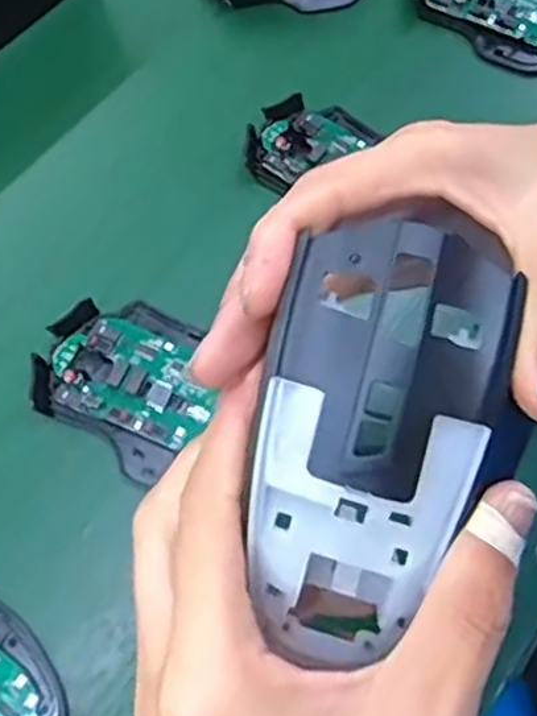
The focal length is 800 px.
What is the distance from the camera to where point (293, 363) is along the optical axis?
0.631 feet

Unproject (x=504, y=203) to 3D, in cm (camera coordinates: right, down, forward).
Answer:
(6.6, -4.3, 21.7)

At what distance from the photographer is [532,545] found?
373 mm

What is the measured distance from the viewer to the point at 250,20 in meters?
0.46

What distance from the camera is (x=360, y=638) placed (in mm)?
222

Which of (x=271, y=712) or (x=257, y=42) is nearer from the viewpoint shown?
(x=271, y=712)

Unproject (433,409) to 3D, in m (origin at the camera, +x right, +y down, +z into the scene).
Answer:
(0.039, 0.011, 0.191)

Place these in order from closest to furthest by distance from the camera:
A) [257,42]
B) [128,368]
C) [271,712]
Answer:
1. [271,712]
2. [128,368]
3. [257,42]

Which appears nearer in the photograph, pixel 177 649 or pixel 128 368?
pixel 177 649

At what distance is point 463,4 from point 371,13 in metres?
0.06

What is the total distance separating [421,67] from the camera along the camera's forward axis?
0.46m

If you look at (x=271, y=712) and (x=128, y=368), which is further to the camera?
(x=128, y=368)

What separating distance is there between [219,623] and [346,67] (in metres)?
0.37

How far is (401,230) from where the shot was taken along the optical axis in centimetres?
19.7

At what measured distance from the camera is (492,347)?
195 millimetres

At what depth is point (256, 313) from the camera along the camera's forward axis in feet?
0.63

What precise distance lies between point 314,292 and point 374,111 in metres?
0.31

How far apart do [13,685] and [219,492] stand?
0.647ft

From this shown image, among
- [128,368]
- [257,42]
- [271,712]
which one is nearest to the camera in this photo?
[271,712]

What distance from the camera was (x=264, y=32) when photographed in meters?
0.47

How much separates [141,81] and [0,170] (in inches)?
4.12

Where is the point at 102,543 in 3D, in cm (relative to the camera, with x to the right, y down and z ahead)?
(-7.3, 7.8, 37.3)

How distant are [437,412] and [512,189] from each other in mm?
72
